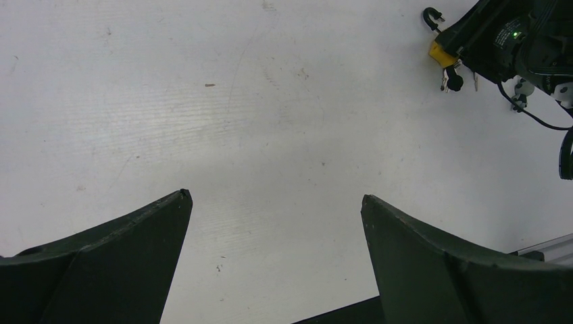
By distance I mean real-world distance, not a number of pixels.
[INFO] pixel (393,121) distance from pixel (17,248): 51cm.
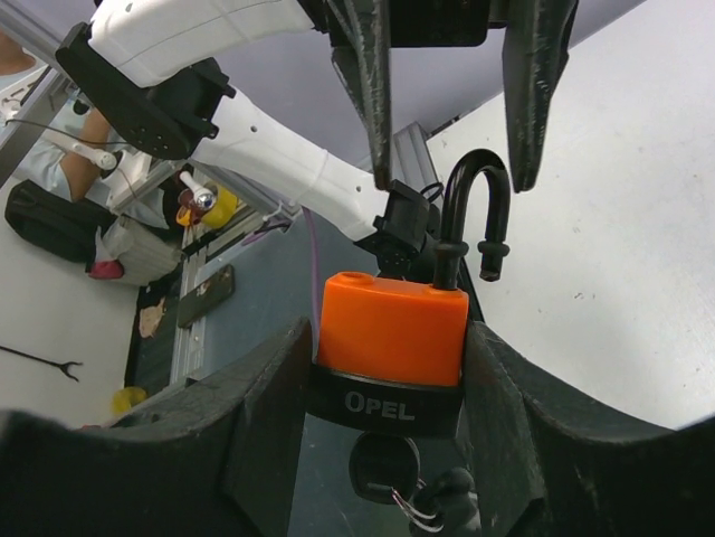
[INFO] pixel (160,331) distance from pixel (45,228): 71cm.
